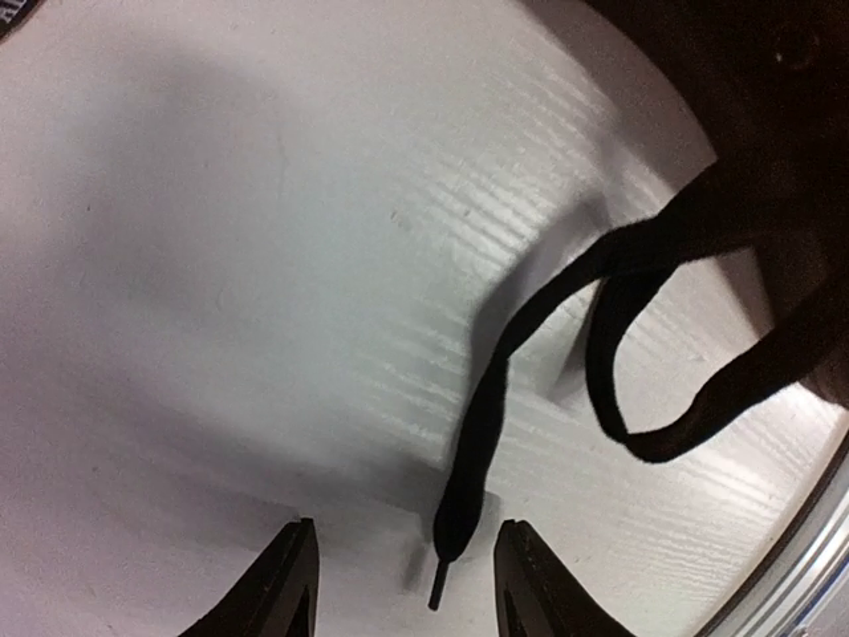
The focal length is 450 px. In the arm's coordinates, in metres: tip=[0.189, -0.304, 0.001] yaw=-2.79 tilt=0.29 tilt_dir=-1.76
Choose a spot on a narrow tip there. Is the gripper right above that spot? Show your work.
Narrow tip there: pixel (441, 577)
Spot straight below the gripper: (412, 529)
Error right in the picture ≈ 0.007 m
Error up in the picture ≈ -0.016 m
Picture right, in the arm's axes = (cos(yaw), sin(yaw)) = (cos(-2.79), sin(-2.79)) = (-0.939, -0.344)
Picture up, in the arm's axes = (-sin(yaw), cos(yaw)) = (0.344, -0.939)
Move = error right × picture right + error up × picture up = 0.007 × (-0.939, -0.344) + (-0.016) × (0.344, -0.939) = (-0.012, 0.013) m
New position = tip + move = (0.189, -0.304) + (-0.012, 0.013) = (0.177, -0.291) m
Distance to move = √((-0.012)² + 0.013²) = 0.018 m
Lined up (within 0.02 m)? 0.018 < 0.02, so yes
